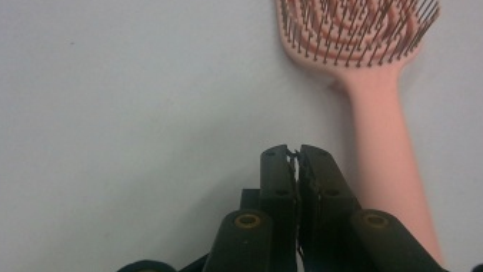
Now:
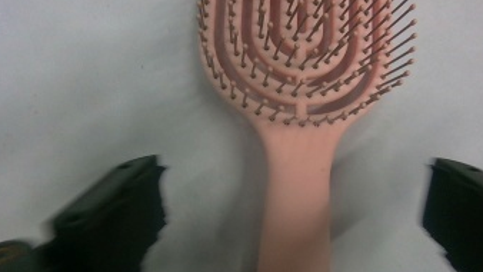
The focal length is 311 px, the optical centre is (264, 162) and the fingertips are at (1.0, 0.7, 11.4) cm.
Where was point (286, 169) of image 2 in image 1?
[365, 97]
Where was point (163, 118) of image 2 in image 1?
[261, 93]
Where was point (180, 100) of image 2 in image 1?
[272, 80]
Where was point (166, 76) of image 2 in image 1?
[259, 66]
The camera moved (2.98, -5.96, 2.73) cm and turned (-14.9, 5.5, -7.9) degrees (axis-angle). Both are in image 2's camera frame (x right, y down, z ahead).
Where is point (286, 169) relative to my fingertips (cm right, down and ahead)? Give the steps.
Same point in image 1: (365, 97)
Lens distortion: small
With the camera's turn undone = (365, 97) rotated by (14.9, -5.5, 7.9) degrees = (354, 23)
Shift in y = 23 - 169 = -146 px
Pixels from centre = 23 - 162 = -139 px
Depth = (focal length × move down - pixels from centre × move ahead) / shift = (311 × (-5.96) - (-139) × 2.73) / (-146) = (-1853.56 - (-379.47)) / (-146) = -1474.09 / (-146) = 10.1 cm
Right of the camera = (x - centre x) × depth / focal length = (286 - 264) × 10.1 / 311 = 0.7 cm
Down from the camera = (y - centre y) × depth / focal length = (169 - 162) × 10.1 / 311 = 0.2 cm
From the fingertips = (right, down, depth) - fingertips = (0.7, 0.2, 10.1) - (1.0, 0.7, 11.4) = (-0.3, -0.5, -1.3) cm
Between the fingers? yes
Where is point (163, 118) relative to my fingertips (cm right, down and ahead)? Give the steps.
Same point in image 1: (261, 93)
Lens distortion: small
With the camera's turn undone = (261, 93) rotated by (14.9, -5.5, 7.9) degrees = (246, -1)
Shift in y = -1 - 118 = -119 px
Pixels from centre = -1 - 162 = -163 px
Depth = (focal length × move down - pixels from centre × move ahead) / shift = (311 × (-5.96) - (-163) × 2.73) / (-119) = (-1853.56 - (-444.99)) / (-119) = -1408.57 / (-119) = 11.8 cm
Right of the camera = (x - centre x) × depth / focal length = (163 - 264) × 11.8 / 311 = -3.8 cm
Down from the camera = (y - centre y) × depth / focal length = (118 - 162) × 11.8 / 311 = -1.7 cm
From the fingertips = (right, down, depth) - fingertips = (-3.8, -1.7, 11.8) - (1.0, 0.7, 11.4) = (-4.8, -2.4, 0.4) cm
Between the fingers? no
